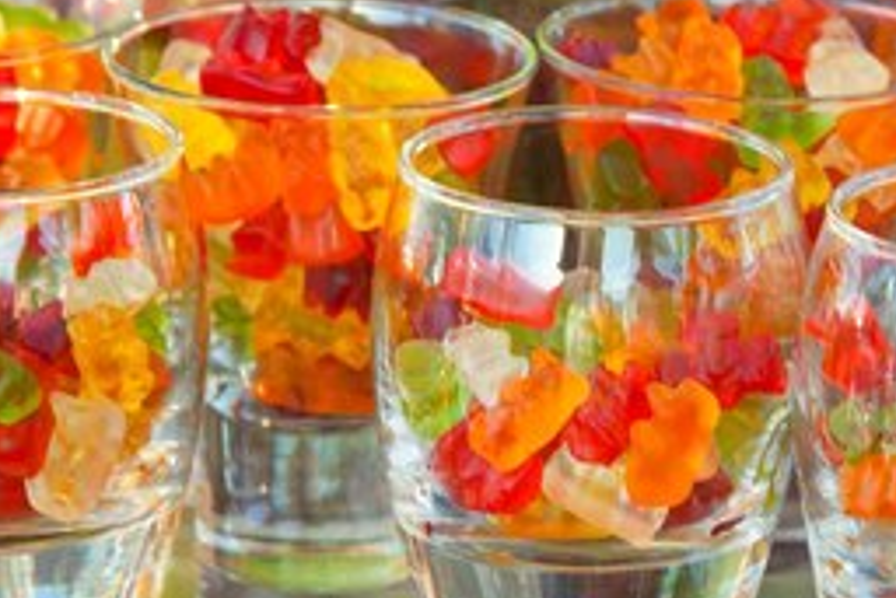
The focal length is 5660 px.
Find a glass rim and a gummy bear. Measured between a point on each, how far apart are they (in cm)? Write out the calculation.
Glass rim: pixel (351, 15), depth ≈ 84.8 cm
Gummy bear: pixel (673, 445), depth ≈ 76.8 cm
Offset in the image plane ≈ 7.8 cm
Depth offset = 84.8 − 76.8 = 8.0 cm
Straight-line distance = √(offset in the image plane² + depth offset²) = √(7.8² + 8.0²) = 11.2 cm
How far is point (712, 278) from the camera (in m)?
0.770
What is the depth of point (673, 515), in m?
0.774
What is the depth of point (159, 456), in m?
0.787
